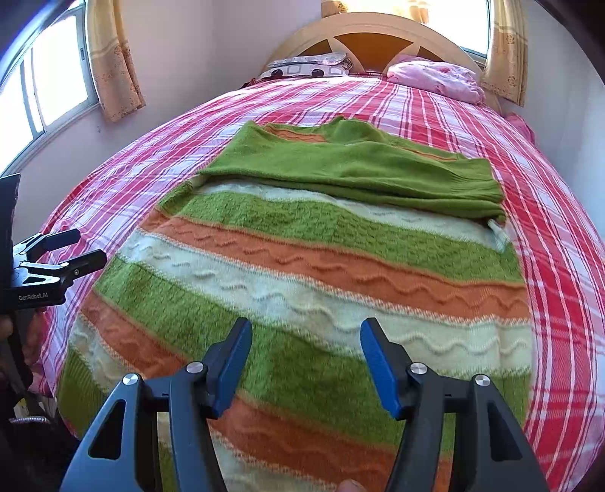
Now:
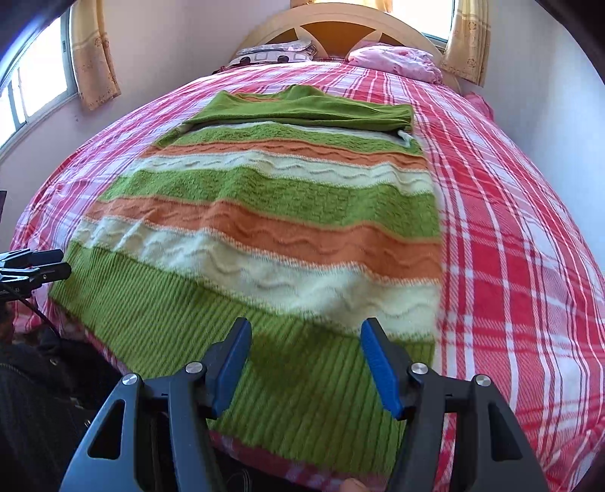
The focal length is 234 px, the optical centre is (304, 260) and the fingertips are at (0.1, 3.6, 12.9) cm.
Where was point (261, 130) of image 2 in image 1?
[307, 216]
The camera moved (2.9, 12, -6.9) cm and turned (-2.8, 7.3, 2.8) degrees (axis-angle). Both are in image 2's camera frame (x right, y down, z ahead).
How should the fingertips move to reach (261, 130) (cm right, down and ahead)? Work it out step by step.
In image 1: (307, 216)
Lens distortion: too large to triangulate
Depth ≈ 26.3 cm
Right of the camera ≈ -5.4 cm
Down from the camera ≈ -16.8 cm
From the fingertips = (right, down, depth) − fingertips = (-5.4, -16.8, 26.3) − (0.1, 3.6, 12.9) = (-5.5, -20.4, 13.4) cm
Between the fingers? no
